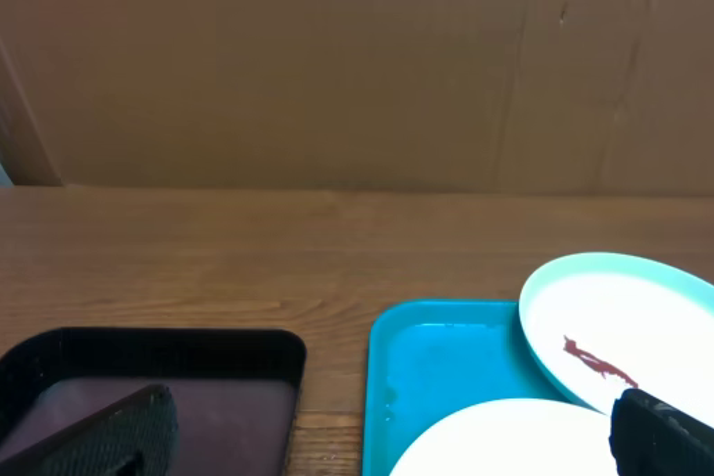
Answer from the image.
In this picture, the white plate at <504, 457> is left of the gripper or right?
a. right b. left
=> a.
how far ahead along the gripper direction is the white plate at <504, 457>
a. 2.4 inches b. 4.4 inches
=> b.
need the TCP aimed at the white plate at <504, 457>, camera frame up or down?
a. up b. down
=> b.
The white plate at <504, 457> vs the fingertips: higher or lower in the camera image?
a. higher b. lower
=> b.
